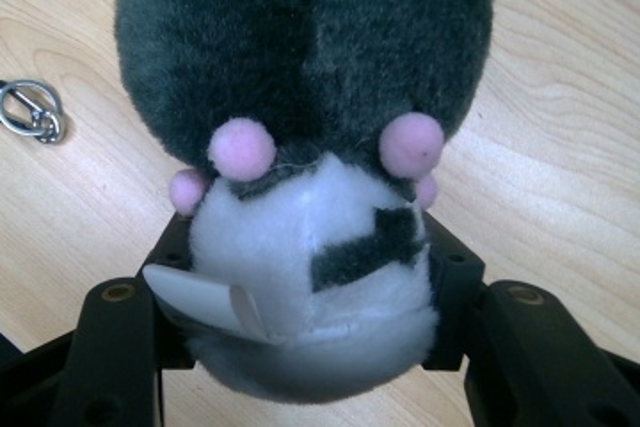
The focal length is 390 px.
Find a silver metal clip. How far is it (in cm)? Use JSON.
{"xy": [47, 127], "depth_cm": 20.8}
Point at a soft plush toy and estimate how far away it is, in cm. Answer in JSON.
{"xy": [304, 95], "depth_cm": 6.5}
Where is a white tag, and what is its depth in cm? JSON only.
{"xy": [216, 303], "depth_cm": 6.7}
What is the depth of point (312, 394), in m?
0.072
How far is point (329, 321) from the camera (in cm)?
6.8
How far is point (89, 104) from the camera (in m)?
0.212
